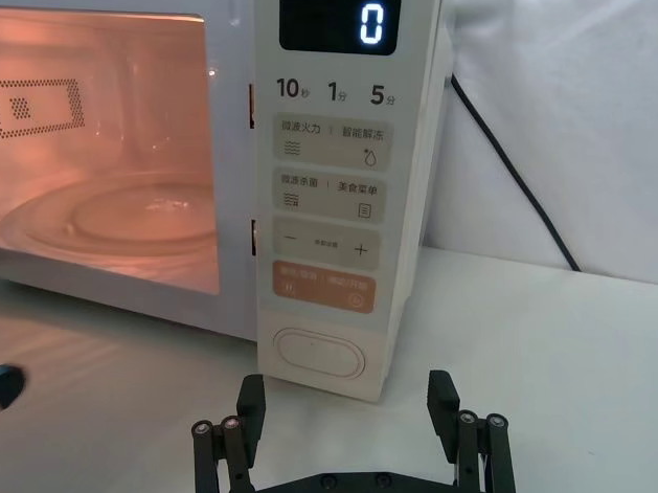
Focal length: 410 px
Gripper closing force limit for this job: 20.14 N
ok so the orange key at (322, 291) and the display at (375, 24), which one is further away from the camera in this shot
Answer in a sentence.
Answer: The farther one is the orange key.
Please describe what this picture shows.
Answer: A white microwave with its inside lit up stands on a white surface, with a black two-jaw gripper open in front of it.
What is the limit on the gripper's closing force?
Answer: 20.14 N
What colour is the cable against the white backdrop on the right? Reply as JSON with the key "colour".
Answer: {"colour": "black"}
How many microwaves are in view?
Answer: There is one microwave.
